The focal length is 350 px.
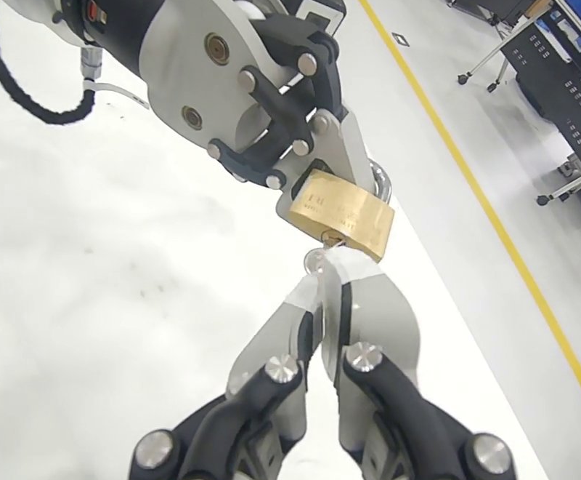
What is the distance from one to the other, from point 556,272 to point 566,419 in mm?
894

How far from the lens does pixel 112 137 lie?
0.40 m

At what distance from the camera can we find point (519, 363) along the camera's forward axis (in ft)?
4.72

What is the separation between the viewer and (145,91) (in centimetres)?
44.6

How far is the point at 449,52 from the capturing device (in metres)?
2.97

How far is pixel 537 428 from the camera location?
50.34 inches

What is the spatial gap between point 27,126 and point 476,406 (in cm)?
60.5

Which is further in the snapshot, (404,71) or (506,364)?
(404,71)

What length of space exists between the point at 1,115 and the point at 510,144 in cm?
298.7

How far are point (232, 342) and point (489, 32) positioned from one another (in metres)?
4.79

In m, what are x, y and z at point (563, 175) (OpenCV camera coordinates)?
(2.233, -0.535, 2.709)

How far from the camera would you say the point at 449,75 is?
8.883ft

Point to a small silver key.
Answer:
(321, 255)

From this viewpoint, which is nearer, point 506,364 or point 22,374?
point 22,374

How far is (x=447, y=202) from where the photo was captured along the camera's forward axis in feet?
6.02

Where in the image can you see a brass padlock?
[342,214]

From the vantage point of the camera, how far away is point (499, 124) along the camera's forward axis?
265.2 centimetres

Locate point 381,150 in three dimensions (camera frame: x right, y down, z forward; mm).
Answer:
(480, -465, 1830)

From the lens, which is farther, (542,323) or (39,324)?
(542,323)
